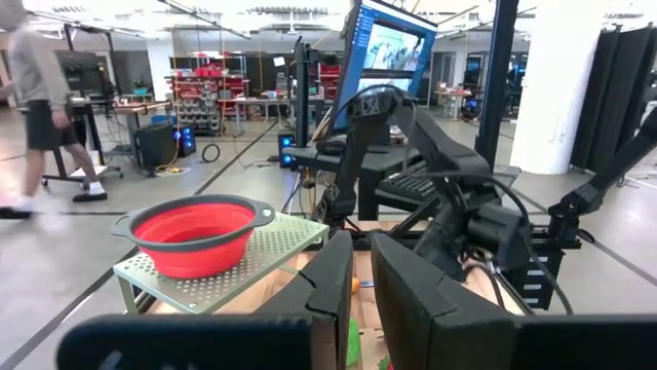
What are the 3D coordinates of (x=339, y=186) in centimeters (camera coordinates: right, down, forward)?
(1.7, -0.3, 72.1)

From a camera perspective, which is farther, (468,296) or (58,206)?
(58,206)

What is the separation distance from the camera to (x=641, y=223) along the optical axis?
2.381 m

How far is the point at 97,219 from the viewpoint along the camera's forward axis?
2405 mm

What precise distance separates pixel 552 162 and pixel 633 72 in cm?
95.8

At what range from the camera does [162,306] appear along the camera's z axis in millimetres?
535

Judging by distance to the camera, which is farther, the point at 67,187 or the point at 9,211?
the point at 67,187

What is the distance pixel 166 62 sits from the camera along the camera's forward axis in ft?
13.347

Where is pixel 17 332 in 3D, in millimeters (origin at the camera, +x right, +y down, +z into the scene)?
(-1423, 655, 1497)

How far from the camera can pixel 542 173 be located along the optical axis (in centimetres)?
340.2

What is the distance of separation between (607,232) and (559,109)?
1.415 metres

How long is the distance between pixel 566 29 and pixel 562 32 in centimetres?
3.7

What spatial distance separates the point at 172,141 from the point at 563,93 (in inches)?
157.73

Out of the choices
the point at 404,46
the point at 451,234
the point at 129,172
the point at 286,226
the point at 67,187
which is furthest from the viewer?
the point at 129,172

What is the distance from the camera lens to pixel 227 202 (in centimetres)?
52.4

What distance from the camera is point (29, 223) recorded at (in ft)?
7.665

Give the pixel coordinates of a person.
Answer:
[41,93]

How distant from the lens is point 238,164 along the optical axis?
344.2 cm
